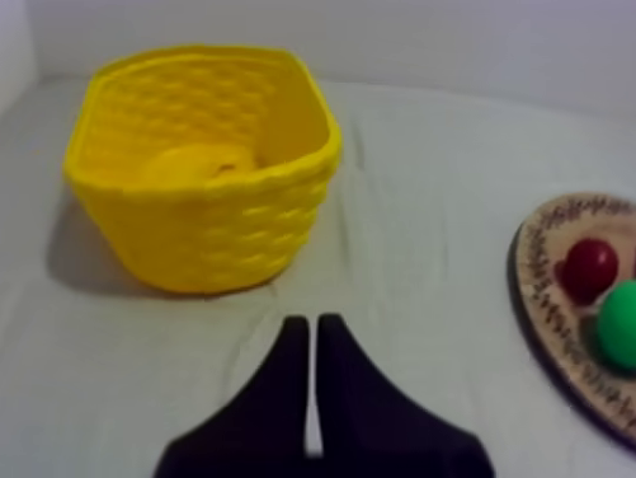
depth of the banana at 199,165
Options: 79 centimetres | 20 centimetres | 50 centimetres | 32 centimetres

50 centimetres

Need depth of the surface at 133,341 from the camera.
Options: 35 centimetres | 17 centimetres

35 centimetres

Nearer to camera: the surface at 31,299, or the surface at 486,71?
Options: the surface at 486,71 | the surface at 31,299

the surface at 31,299

Which is closest to the camera between the yellow basket at 260,223 and the surface at 500,68?
Options: the yellow basket at 260,223 | the surface at 500,68

the yellow basket at 260,223

i need the depth for the surface at 531,346
Options: 20 centimetres | 11 centimetres | 6 centimetres | 35 centimetres

35 centimetres

